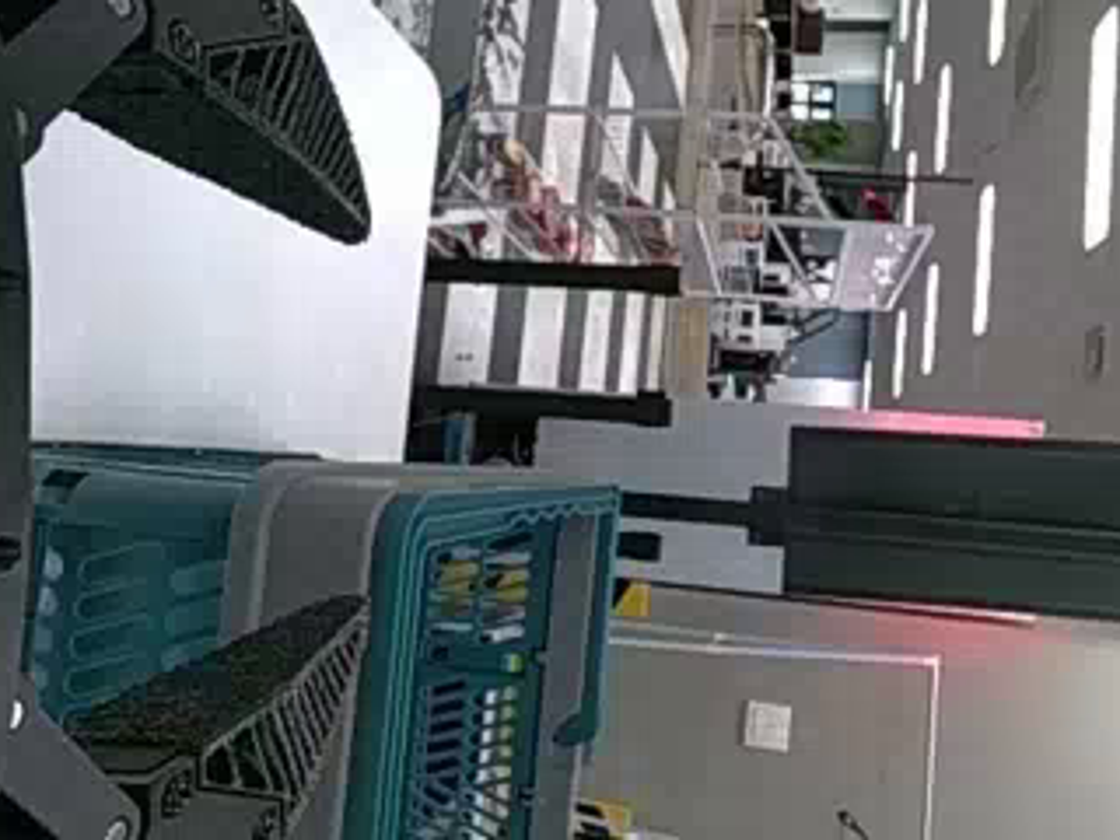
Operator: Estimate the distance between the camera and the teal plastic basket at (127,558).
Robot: 26.9 cm
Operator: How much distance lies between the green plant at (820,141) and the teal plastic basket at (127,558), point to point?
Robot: 588.5 cm
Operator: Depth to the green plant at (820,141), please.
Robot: 560.3 cm
